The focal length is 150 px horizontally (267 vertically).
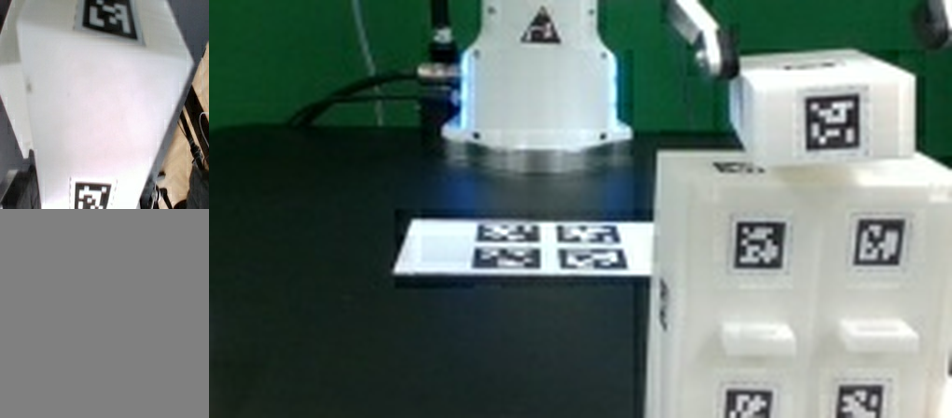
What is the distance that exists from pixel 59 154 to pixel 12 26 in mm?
68

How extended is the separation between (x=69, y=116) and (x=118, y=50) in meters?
0.025

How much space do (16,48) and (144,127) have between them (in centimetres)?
8.2

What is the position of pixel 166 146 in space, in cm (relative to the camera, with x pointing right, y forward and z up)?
(17.4, 42.5, -7.1)

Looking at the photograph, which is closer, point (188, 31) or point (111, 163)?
point (111, 163)

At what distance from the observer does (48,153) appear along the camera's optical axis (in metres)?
0.069

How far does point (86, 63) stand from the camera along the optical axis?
0.166 feet

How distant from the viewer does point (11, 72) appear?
0.295ft

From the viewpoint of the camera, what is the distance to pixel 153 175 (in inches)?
17.94

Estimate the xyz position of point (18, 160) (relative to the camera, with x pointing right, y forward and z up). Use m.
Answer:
(-0.207, 0.348, -0.076)

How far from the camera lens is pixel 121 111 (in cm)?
6.1

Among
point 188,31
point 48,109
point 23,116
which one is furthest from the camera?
point 188,31

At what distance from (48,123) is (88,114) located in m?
0.016

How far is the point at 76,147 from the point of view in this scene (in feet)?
0.226

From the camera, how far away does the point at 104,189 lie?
8.6cm

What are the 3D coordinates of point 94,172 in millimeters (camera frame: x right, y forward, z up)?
(-6, 78, -21)

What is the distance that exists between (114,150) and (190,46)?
274 millimetres

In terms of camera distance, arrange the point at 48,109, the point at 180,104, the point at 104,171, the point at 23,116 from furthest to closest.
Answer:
the point at 180,104, the point at 23,116, the point at 104,171, the point at 48,109

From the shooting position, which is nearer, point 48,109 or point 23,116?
point 48,109

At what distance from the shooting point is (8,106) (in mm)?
99

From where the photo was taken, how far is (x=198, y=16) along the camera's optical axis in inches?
10.09

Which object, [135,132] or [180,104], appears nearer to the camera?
[135,132]
